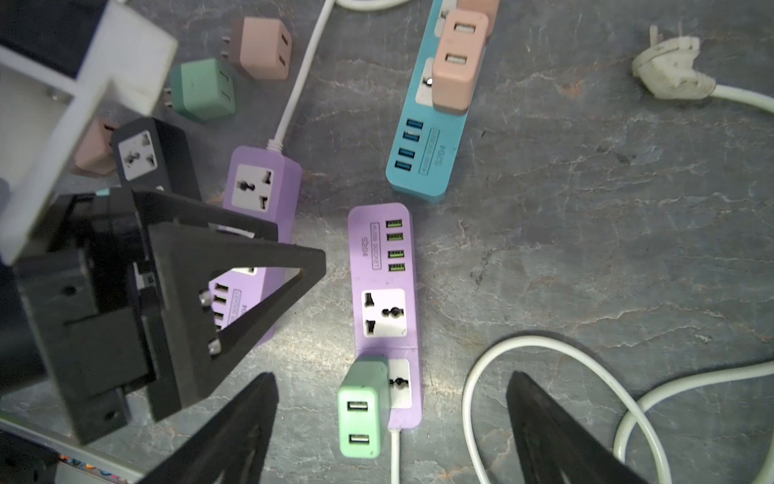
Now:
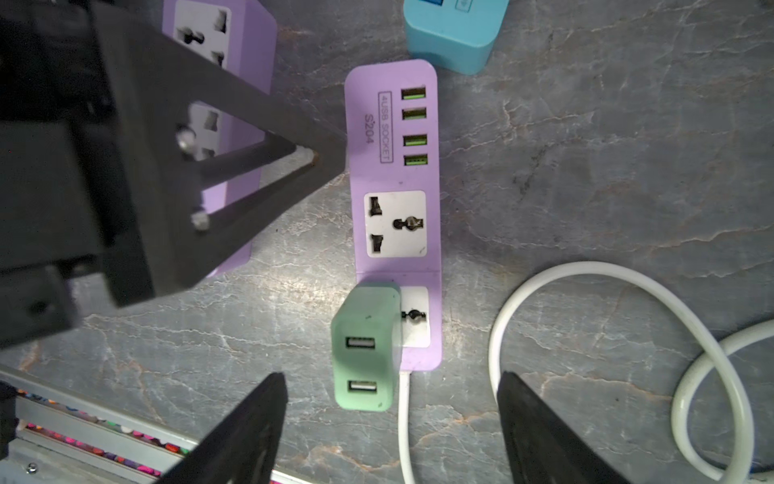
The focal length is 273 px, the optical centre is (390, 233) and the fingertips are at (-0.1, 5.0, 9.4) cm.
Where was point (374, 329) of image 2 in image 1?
[367, 394]
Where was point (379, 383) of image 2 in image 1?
[371, 436]
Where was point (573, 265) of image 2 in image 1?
[520, 339]
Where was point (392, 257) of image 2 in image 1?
[381, 337]
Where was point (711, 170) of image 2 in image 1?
[608, 267]
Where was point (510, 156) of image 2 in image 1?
[466, 257]
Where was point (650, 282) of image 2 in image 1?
[577, 352]
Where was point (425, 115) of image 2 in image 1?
[402, 238]
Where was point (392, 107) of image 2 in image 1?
[380, 233]
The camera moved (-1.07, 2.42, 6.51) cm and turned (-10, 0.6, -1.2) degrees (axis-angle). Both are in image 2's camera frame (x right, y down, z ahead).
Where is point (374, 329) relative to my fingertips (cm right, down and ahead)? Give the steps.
Match in image 1: (367, 394)
Lens distortion: small
With the camera's turn undone = (367, 394) rotated by (10, -0.6, 1.2) degrees = (363, 335)
Shift in x = 363 − 374 = -11 px
Pixels from centre = 363 − 390 = -27 px
Depth = (focal length × move right − pixels from centre × move ahead) / shift = (273 × (-1.07) − (-27) × 6.51) / (-11) = (-292.11 − (-175.77)) / (-11) = -116.34 / (-11) = 10.6 cm
Right of the camera ≈ -0.6 cm
Down from the camera ≈ 3.5 cm
Offset = (right, down, depth) − fingertips = (-0.6, 3.5, 10.6) − (-0.1, 5.0, 9.4) = (-0.5, -1.5, 1.2) cm
Between the fingers? no
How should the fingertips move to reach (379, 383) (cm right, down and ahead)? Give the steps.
Match in image 1: (371, 436)
Lens distortion: small, but non-square pixels can throw off triangulation
Estimated depth ≈ 11.4 cm
Right of the camera ≈ -0.5 cm
Down from the camera ≈ 5.9 cm
Offset = (right, down, depth) − fingertips = (-0.5, 5.9, 11.4) − (-0.1, 5.0, 9.4) = (-0.4, 0.9, 2.0) cm
Between the fingers? maybe
